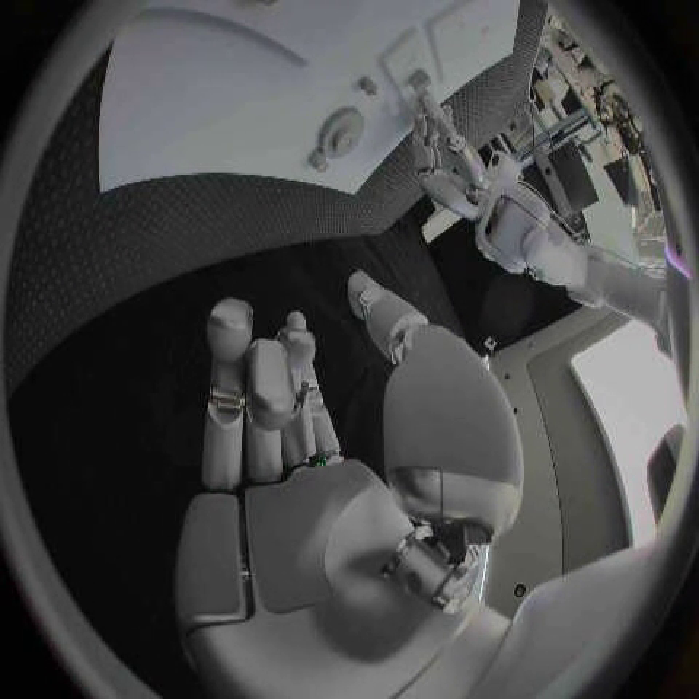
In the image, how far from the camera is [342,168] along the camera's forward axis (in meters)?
0.256

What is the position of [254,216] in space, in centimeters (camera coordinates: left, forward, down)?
(12.4, 23.0, -14.5)

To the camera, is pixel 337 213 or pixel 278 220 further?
pixel 337 213

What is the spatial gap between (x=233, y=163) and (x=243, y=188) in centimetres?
3.9

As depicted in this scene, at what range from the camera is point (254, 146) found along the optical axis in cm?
13.9

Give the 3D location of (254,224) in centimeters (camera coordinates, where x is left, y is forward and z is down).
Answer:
(13.0, 24.4, -14.2)

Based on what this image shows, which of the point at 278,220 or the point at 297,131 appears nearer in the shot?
the point at 297,131

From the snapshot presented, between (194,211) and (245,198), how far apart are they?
63 mm

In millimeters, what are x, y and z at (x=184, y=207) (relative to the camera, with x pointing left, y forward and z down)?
(162, 139, -114)

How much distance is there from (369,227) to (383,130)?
383 mm

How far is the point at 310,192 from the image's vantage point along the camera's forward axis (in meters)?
0.269

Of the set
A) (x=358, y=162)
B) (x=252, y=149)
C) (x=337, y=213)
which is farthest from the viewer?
(x=337, y=213)

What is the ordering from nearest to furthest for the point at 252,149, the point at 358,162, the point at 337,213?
the point at 252,149 → the point at 358,162 → the point at 337,213

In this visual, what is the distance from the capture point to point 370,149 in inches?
9.76

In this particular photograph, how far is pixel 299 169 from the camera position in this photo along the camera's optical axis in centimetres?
20.6

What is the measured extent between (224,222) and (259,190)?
0.177 ft

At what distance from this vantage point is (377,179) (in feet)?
1.158

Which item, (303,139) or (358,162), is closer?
(303,139)

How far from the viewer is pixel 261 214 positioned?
237mm

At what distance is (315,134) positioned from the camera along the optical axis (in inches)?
6.68

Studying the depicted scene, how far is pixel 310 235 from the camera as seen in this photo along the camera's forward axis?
1.292 ft

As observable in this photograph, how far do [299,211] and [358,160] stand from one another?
4.70 inches

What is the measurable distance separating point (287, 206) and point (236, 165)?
4.79 inches
